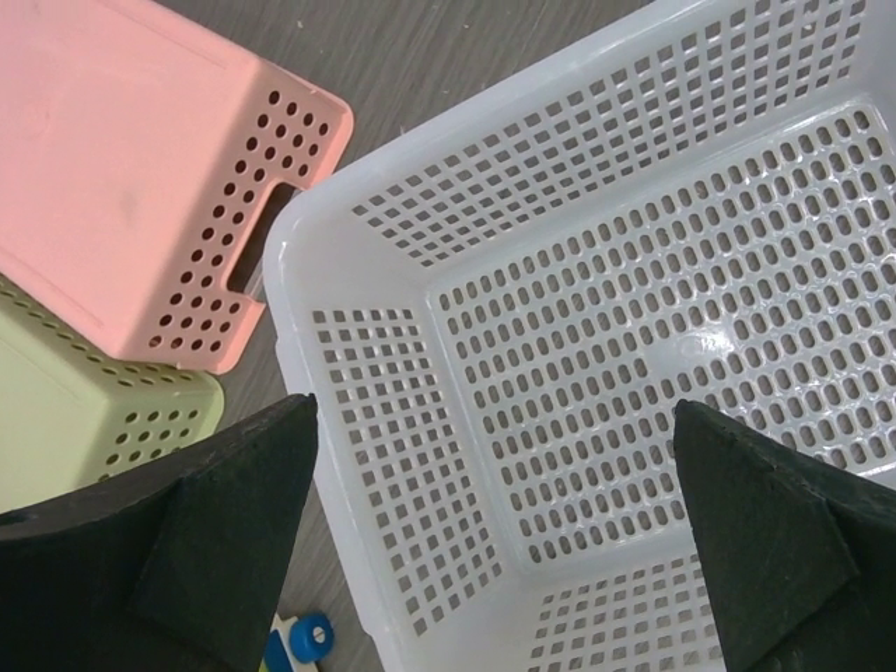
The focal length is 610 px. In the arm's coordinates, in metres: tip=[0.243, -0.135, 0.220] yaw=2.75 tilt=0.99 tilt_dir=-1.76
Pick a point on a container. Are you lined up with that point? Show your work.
Container: pixel (39, 416)
Where the gripper would land if lowered straight down: (605, 400)
Error right in the picture ≈ -0.323 m
Error up in the picture ≈ -0.009 m
Picture right, in the arm's axes = (cos(yaw), sin(yaw)) = (cos(2.75), sin(2.75)) = (-0.924, 0.382)
Picture up, in the arm's axes = (-sin(yaw), cos(yaw)) = (-0.382, -0.924)
Move = error right × picture right + error up × picture up = -0.323 × (-0.924, 0.382) + (-0.009) × (-0.382, -0.924) = (0.302, -0.115) m
Goal = tip + move = (0.243, -0.135) + (0.302, -0.115) = (0.545, -0.250) m
Distance to move = √(0.302² + (-0.115)²) = 0.323 m
Lined up (within 0.02 m)? 0.323 ≥ 0.02, so no
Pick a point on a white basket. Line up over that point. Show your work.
White basket: pixel (749, 216)
Where the gripper would land if lowered straight down: (605, 400)
Error right in the picture ≈ 0.079 m
Error up in the picture ≈ 0.097 m
Picture right, in the arm's axes = (cos(yaw), sin(yaw)) = (cos(2.75), sin(2.75)) = (-0.924, 0.382)
Picture up, in the arm's axes = (-sin(yaw), cos(yaw)) = (-0.382, -0.924)
Move = error right × picture right + error up × picture up = 0.079 × (-0.924, 0.382) + 0.097 × (-0.382, -0.924) = (-0.110, -0.059) m
Goal = tip + move = (0.243, -0.135) + (-0.110, -0.059) = (0.133, -0.194) m
Distance to move = √((-0.110)² + (-0.059)²) = 0.125 m
Lined up before the move (within 0.02 m)? 0.125 ≥ 0.02, so no
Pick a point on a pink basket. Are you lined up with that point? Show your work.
Pink basket: pixel (118, 143)
Where the gripper would land if lowered straight down: (605, 400)
Error right in the picture ≈ -0.267 m
Error up in the picture ≈ 0.149 m
Picture right, in the arm's axes = (cos(yaw), sin(yaw)) = (cos(2.75), sin(2.75)) = (-0.924, 0.382)
Picture up, in the arm's axes = (-sin(yaw), cos(yaw)) = (-0.382, -0.924)
Move = error right × picture right + error up × picture up = -0.267 × (-0.924, 0.382) + 0.149 × (-0.382, -0.924) = (0.190, -0.240) m
Goal = tip + move = (0.243, -0.135) + (0.190, -0.240) = (0.433, -0.375) m
Distance to move = √(0.190² + (-0.240)²) = 0.306 m
Lined up (within 0.02 m)? 0.306 ≥ 0.02, so no
